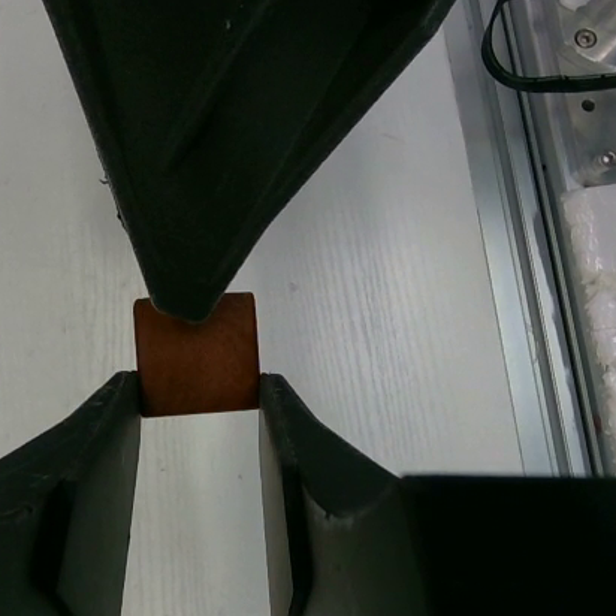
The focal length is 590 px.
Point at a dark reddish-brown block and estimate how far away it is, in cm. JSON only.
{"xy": [195, 368], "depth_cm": 15.1}
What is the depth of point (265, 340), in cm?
29.1
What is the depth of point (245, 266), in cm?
29.6
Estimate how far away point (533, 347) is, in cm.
29.8
